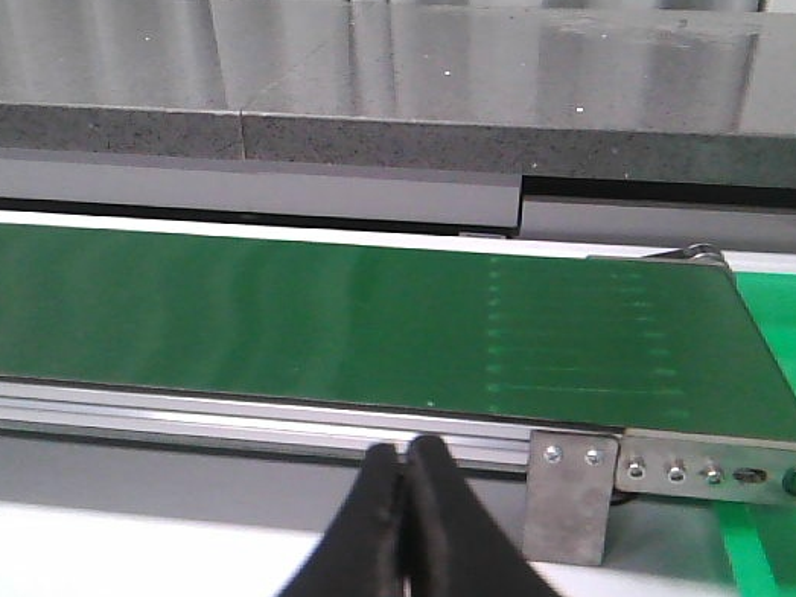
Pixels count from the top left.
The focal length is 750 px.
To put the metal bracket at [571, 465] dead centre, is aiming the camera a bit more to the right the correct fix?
yes
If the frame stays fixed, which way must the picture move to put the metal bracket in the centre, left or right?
left
